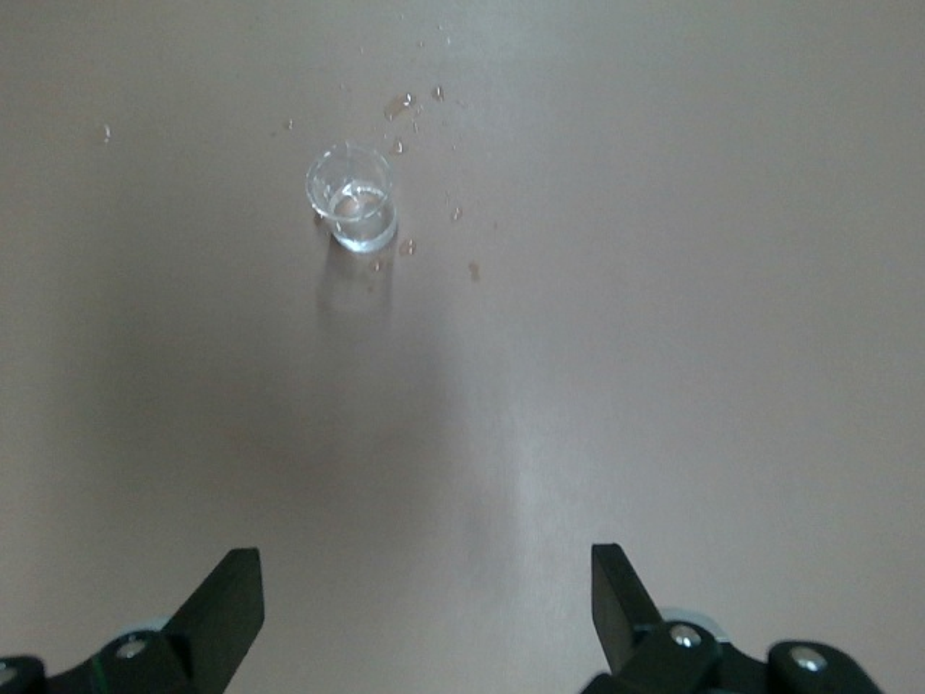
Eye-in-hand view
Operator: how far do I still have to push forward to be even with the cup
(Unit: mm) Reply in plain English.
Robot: For the fingertips to be even with the cup, the arm must advance 244 mm.
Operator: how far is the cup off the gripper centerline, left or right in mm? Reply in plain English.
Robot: The off-center distance of the cup from the gripper centerline is 68 mm left.
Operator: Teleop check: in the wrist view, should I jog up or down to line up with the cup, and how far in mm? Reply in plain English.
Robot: In the gripper's frame, the cup sits relative to its pointing line, up or down, at 149 mm up.
